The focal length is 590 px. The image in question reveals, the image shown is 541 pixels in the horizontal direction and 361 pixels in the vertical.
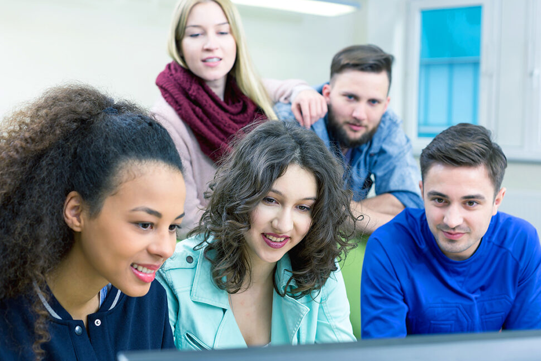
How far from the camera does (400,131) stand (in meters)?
2.40

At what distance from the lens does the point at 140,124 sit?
42.2 inches

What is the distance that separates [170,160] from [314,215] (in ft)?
1.84

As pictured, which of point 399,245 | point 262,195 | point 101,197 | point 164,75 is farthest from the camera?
point 164,75

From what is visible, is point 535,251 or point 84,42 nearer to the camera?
point 535,251

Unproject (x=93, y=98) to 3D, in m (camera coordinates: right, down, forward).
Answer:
(-0.34, -0.15, 1.11)

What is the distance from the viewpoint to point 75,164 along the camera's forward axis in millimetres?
1024

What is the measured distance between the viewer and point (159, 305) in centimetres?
126

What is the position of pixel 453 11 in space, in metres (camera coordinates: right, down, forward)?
(1.48, -1.37, 4.77)

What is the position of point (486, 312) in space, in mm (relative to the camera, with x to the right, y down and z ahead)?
(644, 392, 1754)

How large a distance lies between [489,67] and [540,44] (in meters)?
0.39

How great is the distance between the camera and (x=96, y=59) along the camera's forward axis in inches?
153

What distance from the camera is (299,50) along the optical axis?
5.10 meters

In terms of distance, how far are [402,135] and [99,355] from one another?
1.64m

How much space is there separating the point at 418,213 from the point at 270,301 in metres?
0.57

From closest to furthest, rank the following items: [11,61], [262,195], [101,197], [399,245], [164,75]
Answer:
[101,197] → [262,195] → [399,245] → [164,75] → [11,61]

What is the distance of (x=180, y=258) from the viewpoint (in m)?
1.50

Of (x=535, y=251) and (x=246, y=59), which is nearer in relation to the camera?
(x=535, y=251)

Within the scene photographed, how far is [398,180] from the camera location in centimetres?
233

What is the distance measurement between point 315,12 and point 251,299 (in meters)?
2.94

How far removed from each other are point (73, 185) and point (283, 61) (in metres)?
4.14

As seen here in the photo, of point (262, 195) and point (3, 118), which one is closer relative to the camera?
point (3, 118)

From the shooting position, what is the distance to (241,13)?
15.3ft
